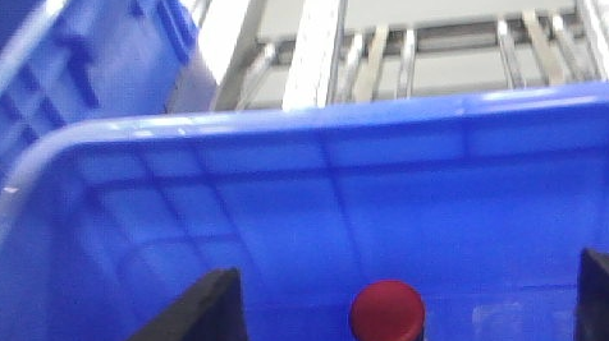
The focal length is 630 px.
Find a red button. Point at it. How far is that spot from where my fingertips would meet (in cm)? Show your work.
Where the fingertips would meet: at (412, 308), depth ≈ 11.7 cm
Red button: at (388, 313), depth ≈ 32.0 cm
Ahead = object depth - fingertip depth = 32.0 - 11.7 = 20.3 cm
Right of the fingertips ≈ -0.7 cm
Down from the fingertips ≈ 5.8 cm
Total distance = √(ahead² + right² + down²) = √(20.3² + (-0.7)² + 5.8²) = 21.1 cm
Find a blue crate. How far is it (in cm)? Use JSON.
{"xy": [95, 32], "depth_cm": 44.4}
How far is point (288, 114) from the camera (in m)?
0.306
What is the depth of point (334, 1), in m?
0.705
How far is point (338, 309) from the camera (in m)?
0.411
